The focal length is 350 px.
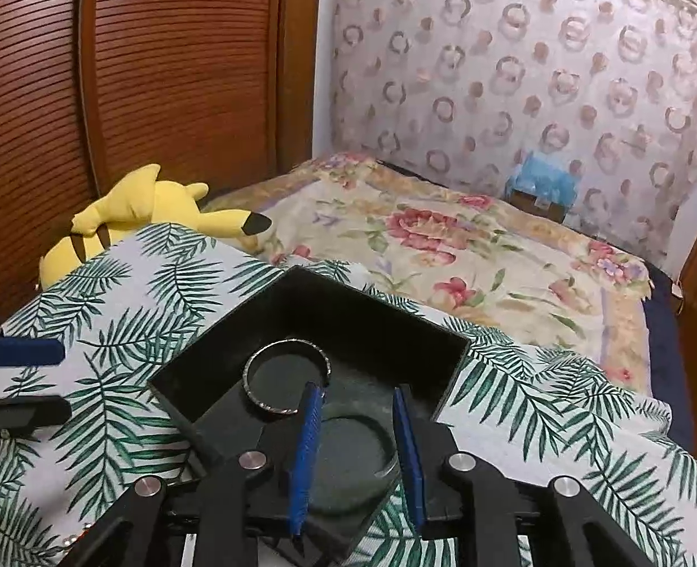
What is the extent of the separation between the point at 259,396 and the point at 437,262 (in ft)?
2.461

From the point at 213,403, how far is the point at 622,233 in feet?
6.719

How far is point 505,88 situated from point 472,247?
1.185 meters

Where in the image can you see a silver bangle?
(287,376)

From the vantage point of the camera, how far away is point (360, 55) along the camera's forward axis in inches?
71.51

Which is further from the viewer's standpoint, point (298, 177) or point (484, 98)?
point (484, 98)

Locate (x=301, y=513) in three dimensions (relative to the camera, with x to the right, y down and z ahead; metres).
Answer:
(-0.011, 0.053, 0.067)

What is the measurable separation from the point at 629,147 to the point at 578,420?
1852mm

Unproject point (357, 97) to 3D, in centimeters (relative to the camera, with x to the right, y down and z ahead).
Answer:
(4.9, -118.3, 198.9)

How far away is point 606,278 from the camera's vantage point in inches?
35.00

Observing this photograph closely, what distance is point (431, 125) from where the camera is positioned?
1840 millimetres

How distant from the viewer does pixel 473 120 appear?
169.5 cm

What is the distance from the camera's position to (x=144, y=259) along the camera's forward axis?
348 mm

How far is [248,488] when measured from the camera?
6.7cm

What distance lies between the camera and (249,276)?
0.321 m

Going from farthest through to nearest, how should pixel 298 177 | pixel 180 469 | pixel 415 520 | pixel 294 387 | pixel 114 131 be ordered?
pixel 298 177, pixel 114 131, pixel 294 387, pixel 180 469, pixel 415 520

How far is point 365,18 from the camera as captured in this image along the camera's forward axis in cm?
166.2
